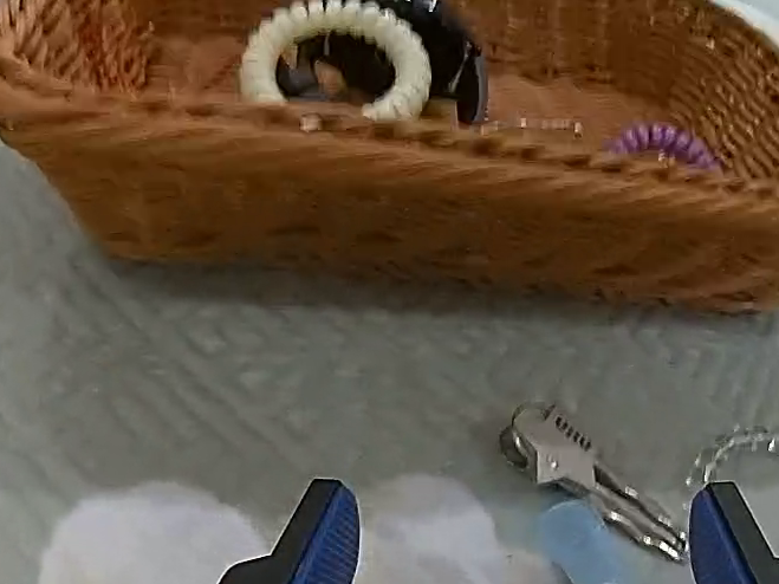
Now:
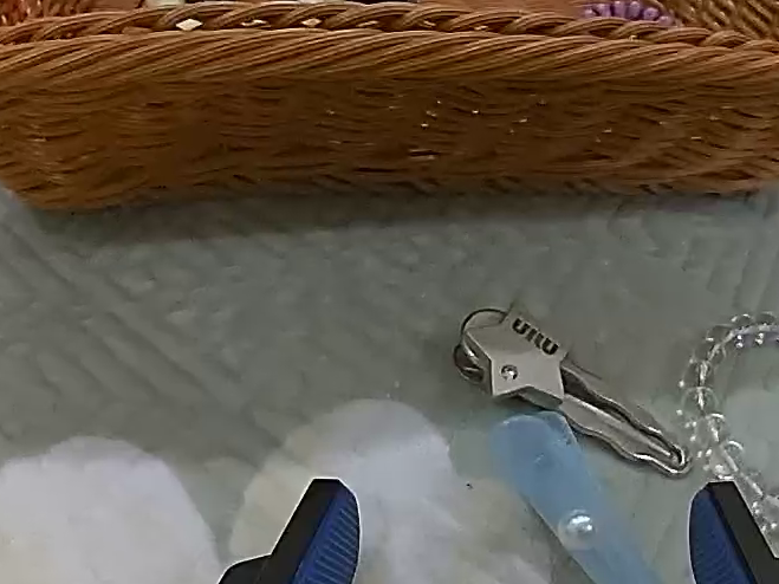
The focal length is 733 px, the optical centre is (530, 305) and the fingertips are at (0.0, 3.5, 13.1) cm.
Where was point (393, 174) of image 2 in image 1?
[451, 270]
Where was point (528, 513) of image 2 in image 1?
out of view
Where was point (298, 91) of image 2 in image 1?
[390, 194]
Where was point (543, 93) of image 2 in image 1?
[600, 222]
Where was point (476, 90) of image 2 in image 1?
[546, 215]
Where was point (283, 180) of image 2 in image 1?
[350, 262]
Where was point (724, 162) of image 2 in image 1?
[735, 286]
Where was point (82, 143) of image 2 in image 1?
[176, 208]
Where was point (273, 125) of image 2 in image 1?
[355, 216]
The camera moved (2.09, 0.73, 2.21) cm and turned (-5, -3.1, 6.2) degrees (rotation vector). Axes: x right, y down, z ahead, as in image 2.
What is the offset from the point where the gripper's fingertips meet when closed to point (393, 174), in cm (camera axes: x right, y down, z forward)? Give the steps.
In image 1: (451, 270)
Lens distortion: small
Without the rotation = (451, 270) rotated by (5, 3.1, -6.2) degrees = (484, 213)
Parallax in x = 484 − 393 = 91 px
Pixels from centre = 484 − 530 = -46 px
Depth = (focal length × move right − pixels from centre × move ahead) / parallax = (733 × 2.09 − (-46) × 2.21) / 91 = (1531.97 − (-101.66)) / 91 = 1633.63 / 91 = 18.0 cm
Right of the camera = (x − centre x) × depth / focal length = (393 − 530) × 18.0 / 733 = -3.4 cm
Down from the camera = (y − centre y) × depth / focal length = (174 − 305) × 18.0 / 733 = -3.2 cm
Offset = (right, down, depth) − fingertips = (-3.4, -3.2, 18.0) − (0.0, 3.5, 13.1) = (-3.4, -6.7, 4.9) cm
Is that point where the fingertips would close? no
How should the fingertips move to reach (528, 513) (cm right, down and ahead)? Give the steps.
In image 1: out of view, so can't triangulate
Depth ≈ 13.6 cm
Right of the camera = (x − centre x) × depth / focal length = (528 − 530) × 13.6 / 733 = 0.0 cm
Down from the camera = (y − centre y) × depth / focal length = (513 − 305) × 13.6 / 733 = 3.9 cm
Offset = (right, down, depth) − fingertips = (0.0, 3.9, 13.6) − (0.0, 3.5, 13.1) = (0.0, 0.4, 0.5) cm
Is that point where the fingertips would close? yes
